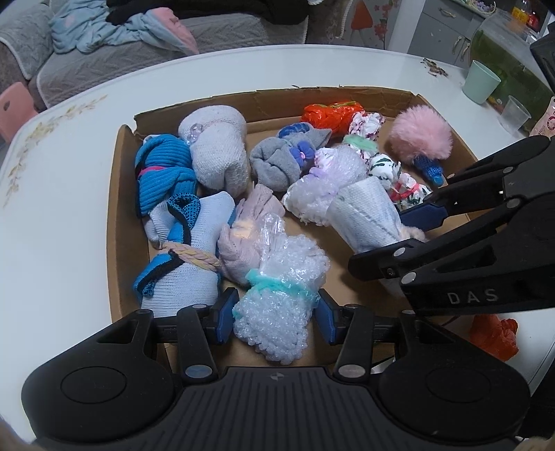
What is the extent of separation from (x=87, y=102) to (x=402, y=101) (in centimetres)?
42.7

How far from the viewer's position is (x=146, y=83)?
0.286m

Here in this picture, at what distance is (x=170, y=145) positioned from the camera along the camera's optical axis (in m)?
0.162

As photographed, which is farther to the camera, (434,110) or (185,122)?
(434,110)

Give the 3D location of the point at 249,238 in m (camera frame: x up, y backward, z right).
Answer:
(-0.003, -0.145, -0.016)

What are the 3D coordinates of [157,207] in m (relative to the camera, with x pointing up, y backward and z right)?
(0.016, -0.154, -0.077)

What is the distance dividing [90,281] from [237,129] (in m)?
0.161

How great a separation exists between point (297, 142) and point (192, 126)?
7.9cm

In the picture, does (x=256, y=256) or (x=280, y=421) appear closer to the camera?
(x=280, y=421)

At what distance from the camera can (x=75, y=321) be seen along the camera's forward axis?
143 millimetres

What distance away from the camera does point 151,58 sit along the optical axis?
2.292ft

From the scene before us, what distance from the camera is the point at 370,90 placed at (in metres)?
0.230

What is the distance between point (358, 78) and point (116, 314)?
39.8 centimetres

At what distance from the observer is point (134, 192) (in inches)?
6.48

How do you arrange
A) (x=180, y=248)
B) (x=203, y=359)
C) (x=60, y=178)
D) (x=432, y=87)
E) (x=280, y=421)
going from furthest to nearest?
(x=432, y=87)
(x=60, y=178)
(x=180, y=248)
(x=203, y=359)
(x=280, y=421)

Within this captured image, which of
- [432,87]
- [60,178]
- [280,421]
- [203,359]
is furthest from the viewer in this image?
[432,87]

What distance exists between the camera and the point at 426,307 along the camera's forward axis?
9.0 cm

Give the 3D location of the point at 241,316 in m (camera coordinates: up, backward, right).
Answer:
(-0.041, -0.123, -0.018)

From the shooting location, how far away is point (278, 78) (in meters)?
0.299

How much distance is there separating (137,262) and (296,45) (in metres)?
0.427

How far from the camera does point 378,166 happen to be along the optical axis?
186 mm

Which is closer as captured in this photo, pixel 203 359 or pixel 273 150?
pixel 203 359

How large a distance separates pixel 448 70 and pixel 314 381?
70.2 centimetres
